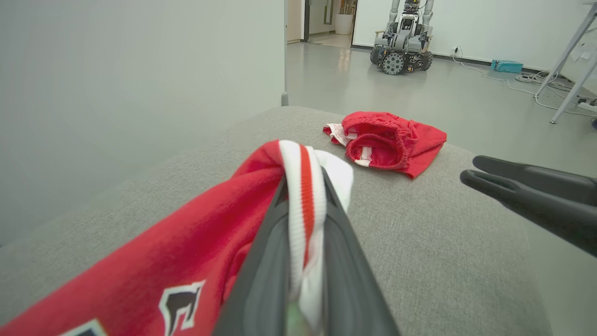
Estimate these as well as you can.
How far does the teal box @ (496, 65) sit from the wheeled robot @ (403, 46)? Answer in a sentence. They're about 59.1 inches apart.
